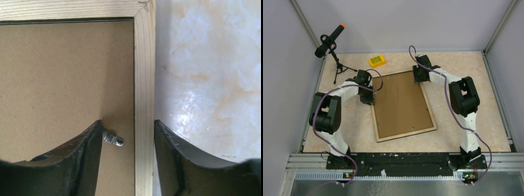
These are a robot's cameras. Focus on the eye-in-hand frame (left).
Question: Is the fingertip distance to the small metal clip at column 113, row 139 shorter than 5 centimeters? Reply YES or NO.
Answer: YES

